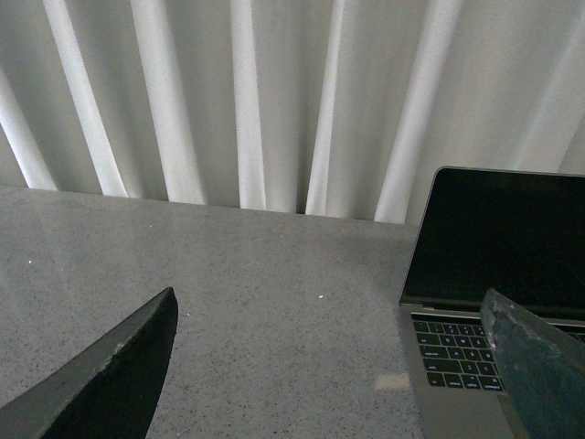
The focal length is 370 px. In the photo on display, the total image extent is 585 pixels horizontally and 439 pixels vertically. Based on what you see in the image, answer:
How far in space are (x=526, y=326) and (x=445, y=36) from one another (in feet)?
1.652

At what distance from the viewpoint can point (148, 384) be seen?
0.082m

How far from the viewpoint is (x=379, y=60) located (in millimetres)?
542

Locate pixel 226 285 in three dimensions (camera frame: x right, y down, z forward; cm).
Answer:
(-9.2, 8.6, 51.4)

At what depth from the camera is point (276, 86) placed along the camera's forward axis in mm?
556

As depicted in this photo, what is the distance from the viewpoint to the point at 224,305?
480 millimetres

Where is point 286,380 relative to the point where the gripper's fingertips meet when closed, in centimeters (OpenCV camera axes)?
(-1.5, 14.4, 28.6)

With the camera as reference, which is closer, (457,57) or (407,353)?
(407,353)

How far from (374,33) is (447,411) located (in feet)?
1.584

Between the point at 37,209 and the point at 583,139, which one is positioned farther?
the point at 37,209

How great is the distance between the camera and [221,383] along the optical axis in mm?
381

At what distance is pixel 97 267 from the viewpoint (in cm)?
53.8

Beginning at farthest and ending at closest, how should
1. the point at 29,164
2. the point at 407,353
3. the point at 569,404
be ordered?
the point at 29,164 → the point at 407,353 → the point at 569,404

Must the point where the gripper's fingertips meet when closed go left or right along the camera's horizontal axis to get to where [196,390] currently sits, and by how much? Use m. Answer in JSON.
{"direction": "left", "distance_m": 0.108}

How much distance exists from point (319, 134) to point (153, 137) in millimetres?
313

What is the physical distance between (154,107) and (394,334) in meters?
0.513

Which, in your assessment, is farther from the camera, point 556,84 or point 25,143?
point 25,143

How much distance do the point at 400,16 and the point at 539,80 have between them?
0.733 feet

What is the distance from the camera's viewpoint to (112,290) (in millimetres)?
497

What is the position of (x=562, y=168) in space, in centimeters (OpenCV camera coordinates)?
(45.6, -9.4, 60.8)

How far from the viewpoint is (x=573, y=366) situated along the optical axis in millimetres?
70

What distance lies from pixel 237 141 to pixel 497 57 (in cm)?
41.4

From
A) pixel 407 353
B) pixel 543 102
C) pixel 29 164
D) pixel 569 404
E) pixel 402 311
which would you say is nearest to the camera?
pixel 569 404

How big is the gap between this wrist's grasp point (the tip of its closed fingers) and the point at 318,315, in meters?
0.384

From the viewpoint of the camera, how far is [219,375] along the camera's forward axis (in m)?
0.389

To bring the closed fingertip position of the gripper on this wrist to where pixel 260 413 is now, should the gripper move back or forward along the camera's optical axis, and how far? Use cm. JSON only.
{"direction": "forward", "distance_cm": 25.3}

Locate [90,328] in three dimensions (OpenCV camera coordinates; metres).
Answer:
(-0.244, 0.126, 0.438)
